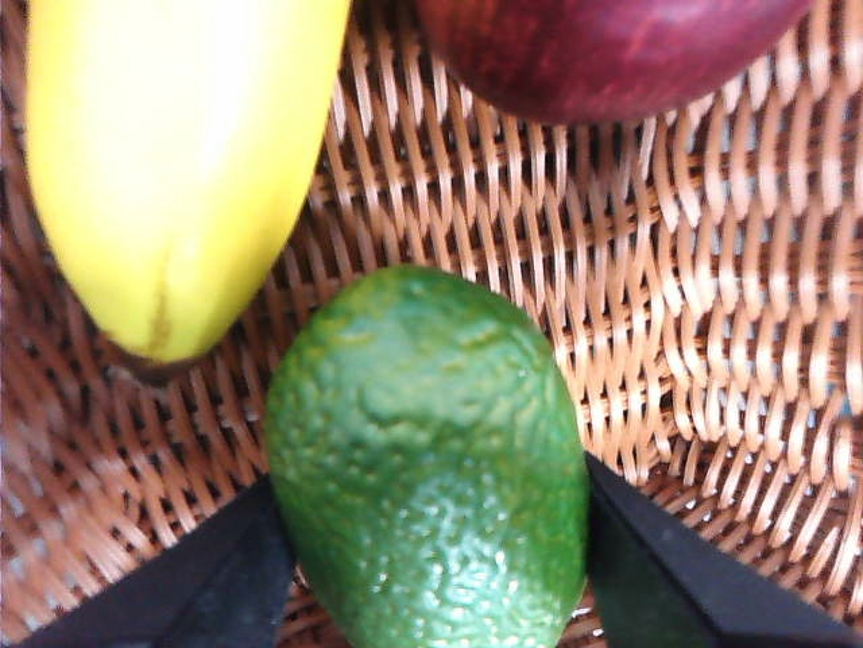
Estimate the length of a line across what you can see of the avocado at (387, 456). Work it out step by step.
Real size ≈ 4.9 cm
Edge pixels: (269, 456), (583, 456)
Apparent size = 583 − 269 = 314 px
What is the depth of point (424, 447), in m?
0.083
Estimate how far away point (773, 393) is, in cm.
13.4
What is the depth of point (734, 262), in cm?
13.1
